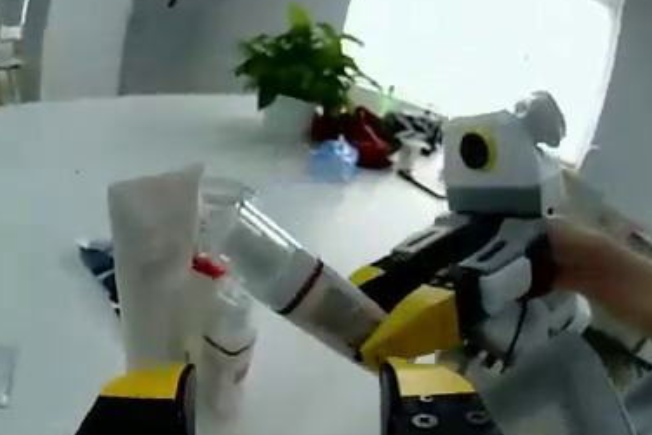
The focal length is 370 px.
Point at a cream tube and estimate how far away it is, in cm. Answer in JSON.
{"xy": [153, 209], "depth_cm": 16.8}
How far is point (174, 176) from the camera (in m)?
0.17
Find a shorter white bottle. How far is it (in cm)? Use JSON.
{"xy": [230, 334], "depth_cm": 21.0}
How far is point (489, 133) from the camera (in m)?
0.19
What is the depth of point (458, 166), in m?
0.21
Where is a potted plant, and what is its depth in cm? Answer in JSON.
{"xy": [299, 70], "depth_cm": 87.5}
